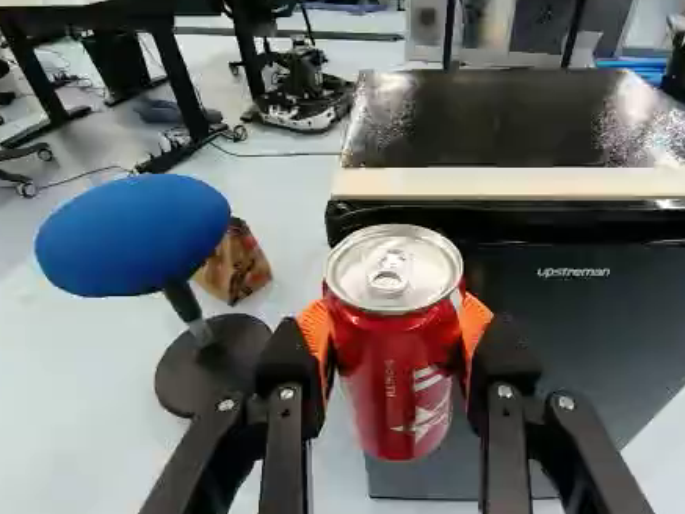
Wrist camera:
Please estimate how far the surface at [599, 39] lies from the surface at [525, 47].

562 millimeters

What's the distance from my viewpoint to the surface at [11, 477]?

1023 millimeters

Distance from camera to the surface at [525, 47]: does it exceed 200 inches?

no

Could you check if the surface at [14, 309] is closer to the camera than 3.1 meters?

yes

